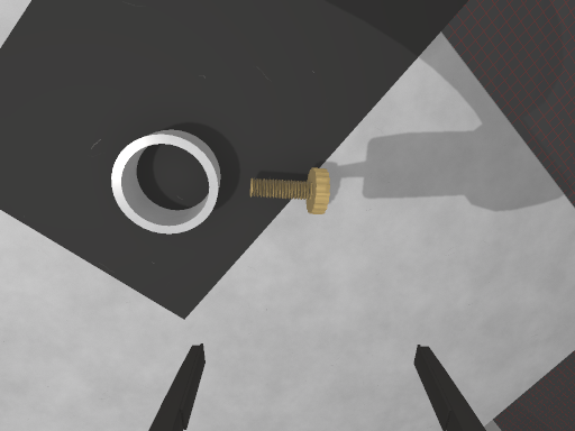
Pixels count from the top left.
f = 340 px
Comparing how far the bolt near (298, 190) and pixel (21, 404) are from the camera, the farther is pixel (21, 404).
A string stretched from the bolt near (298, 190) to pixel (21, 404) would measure 16.9 inches.
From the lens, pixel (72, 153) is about 12.9 inches away.
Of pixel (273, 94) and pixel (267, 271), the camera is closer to pixel (273, 94).
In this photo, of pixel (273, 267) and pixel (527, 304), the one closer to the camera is pixel (273, 267).
